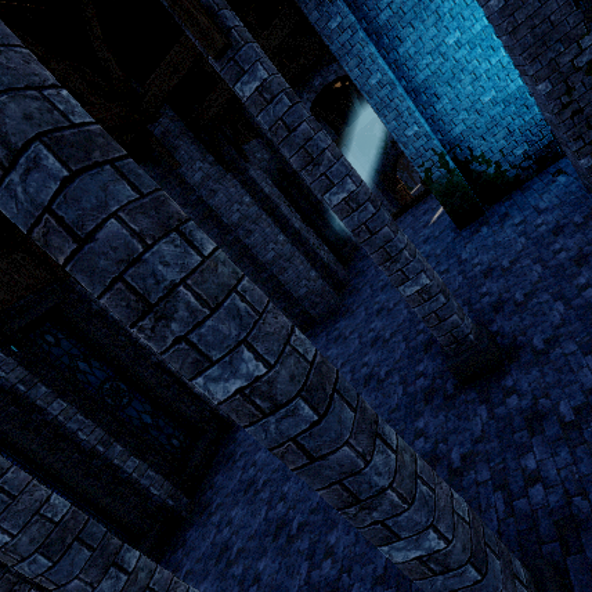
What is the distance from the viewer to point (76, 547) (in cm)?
395

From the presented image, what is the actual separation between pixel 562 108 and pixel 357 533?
7708 mm

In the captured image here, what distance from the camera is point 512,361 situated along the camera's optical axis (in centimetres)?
619

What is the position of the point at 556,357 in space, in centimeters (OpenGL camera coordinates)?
(354, -84, -560)

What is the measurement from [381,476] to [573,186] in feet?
30.8

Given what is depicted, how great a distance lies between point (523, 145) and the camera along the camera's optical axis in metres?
11.0

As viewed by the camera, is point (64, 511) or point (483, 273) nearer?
point (64, 511)

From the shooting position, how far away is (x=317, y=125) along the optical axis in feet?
19.0

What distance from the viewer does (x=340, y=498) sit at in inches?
102

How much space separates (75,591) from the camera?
391 cm

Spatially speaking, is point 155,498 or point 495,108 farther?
point 495,108

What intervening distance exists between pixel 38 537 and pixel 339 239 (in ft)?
50.8

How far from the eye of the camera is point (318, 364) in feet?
8.44

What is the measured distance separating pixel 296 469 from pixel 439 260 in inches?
389

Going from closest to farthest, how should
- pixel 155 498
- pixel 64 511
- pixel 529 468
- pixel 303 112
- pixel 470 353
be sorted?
1. pixel 64 511
2. pixel 529 468
3. pixel 303 112
4. pixel 470 353
5. pixel 155 498

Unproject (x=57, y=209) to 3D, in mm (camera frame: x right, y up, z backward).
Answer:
(-1043, 371, -2132)

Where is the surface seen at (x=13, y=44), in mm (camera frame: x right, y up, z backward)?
(-1246, 1109, -2231)

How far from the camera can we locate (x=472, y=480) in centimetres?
502

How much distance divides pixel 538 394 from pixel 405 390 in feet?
8.70

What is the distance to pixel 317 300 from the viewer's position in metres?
14.1

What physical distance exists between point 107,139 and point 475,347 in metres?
5.49

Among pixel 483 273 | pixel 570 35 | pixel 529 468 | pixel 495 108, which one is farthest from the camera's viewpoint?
pixel 495 108

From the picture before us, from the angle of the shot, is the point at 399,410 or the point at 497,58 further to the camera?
the point at 497,58
